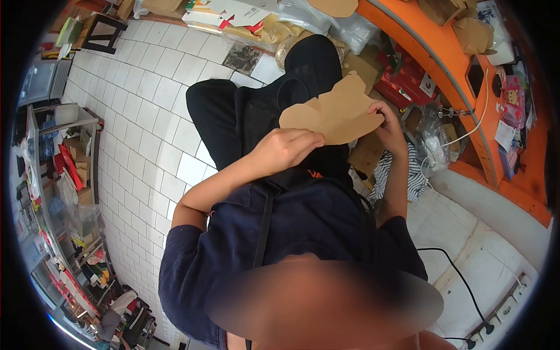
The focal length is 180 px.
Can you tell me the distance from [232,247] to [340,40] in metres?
0.844

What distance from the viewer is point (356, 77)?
352 mm

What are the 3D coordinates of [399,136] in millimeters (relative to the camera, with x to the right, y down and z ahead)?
(229, -69, 300)

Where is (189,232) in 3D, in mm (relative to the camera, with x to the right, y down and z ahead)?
(-149, 97, 243)

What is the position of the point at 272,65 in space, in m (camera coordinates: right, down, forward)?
(-0.073, -0.629, 0.935)

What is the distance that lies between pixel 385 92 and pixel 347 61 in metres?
0.234

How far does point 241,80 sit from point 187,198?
0.842 m

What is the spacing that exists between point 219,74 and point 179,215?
3.057ft

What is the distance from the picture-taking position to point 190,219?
11.85 inches

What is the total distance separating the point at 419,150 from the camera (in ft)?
2.251

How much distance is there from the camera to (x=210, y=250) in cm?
20.8

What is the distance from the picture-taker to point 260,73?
3.122 feet

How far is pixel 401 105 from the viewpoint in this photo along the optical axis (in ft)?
2.261

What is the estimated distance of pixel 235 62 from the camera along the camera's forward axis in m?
0.933

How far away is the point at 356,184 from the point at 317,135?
40.12 inches

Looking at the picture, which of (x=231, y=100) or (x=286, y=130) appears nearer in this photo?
(x=286, y=130)

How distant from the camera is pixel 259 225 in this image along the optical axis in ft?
0.758

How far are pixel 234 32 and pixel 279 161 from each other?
0.788 metres

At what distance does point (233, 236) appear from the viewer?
22.4cm
